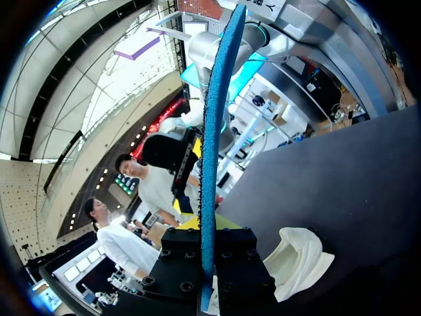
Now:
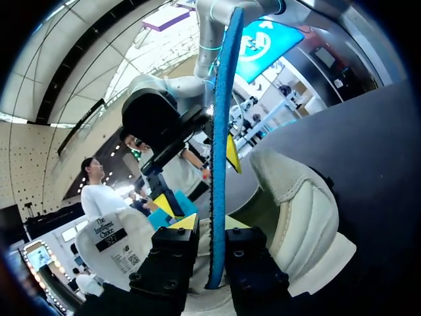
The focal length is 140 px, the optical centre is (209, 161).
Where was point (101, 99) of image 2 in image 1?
[79, 131]
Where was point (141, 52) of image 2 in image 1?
[112, 78]
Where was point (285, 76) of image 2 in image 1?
[256, 87]
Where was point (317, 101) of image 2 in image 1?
[292, 108]
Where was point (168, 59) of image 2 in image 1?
[139, 83]
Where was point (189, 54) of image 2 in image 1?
[159, 76]
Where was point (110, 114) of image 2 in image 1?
[90, 146]
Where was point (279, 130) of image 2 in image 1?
[265, 155]
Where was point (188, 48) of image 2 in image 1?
[157, 69]
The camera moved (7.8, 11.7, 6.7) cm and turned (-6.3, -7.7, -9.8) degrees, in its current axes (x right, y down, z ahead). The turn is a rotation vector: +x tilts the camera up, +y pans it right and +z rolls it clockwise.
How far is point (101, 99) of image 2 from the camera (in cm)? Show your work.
Same point in image 1: (79, 131)
Lens distortion: too large to triangulate
Depth ≈ 436.6 cm
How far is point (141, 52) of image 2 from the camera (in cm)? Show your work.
Same point in image 1: (112, 78)
Lens distortion: too large to triangulate
Depth ≈ 387.6 cm
